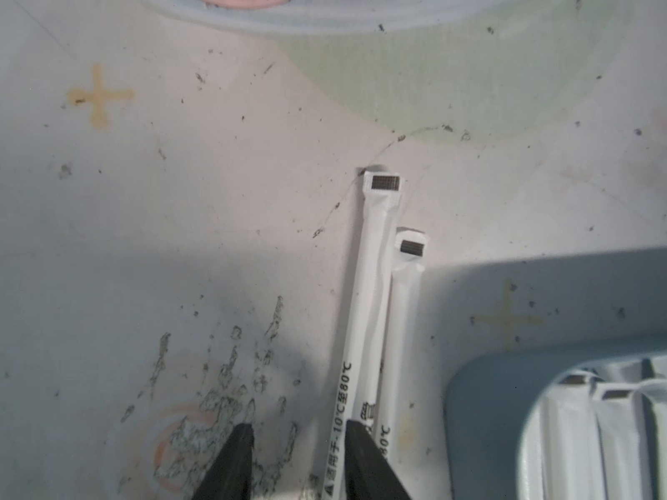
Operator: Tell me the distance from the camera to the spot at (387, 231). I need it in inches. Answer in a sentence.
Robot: From where the picture was taken, the spot at (387, 231) is about 4.7 inches away.
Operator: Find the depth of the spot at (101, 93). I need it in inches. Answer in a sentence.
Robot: Looking through the camera, the spot at (101, 93) is about 4.0 inches away.
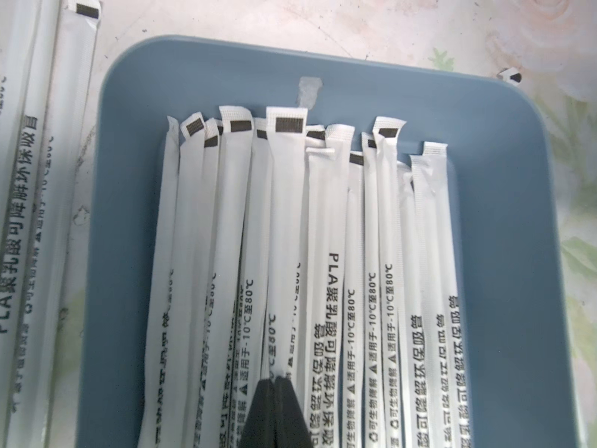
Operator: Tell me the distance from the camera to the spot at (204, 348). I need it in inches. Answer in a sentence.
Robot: From where the picture was taken, the spot at (204, 348) is about 3.9 inches away.
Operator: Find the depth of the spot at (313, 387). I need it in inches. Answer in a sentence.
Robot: Looking through the camera, the spot at (313, 387) is about 4.3 inches away.
